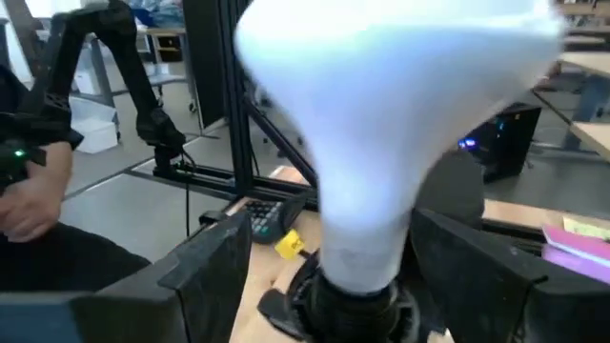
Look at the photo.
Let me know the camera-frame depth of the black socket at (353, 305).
In camera coordinates, the black socket at (353, 305) has a depth of 12.6 cm.
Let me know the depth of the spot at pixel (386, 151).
In camera coordinates, the spot at pixel (386, 151) has a depth of 9.0 cm.
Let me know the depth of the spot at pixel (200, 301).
In camera coordinates, the spot at pixel (200, 301) has a depth of 6.4 cm.
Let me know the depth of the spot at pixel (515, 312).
In camera coordinates, the spot at pixel (515, 312) has a depth of 6.2 cm.
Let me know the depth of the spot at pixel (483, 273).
In camera coordinates, the spot at pixel (483, 273) has a depth of 7.1 cm.
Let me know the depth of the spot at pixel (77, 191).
In camera coordinates, the spot at pixel (77, 191) has a depth of 247.2 cm.
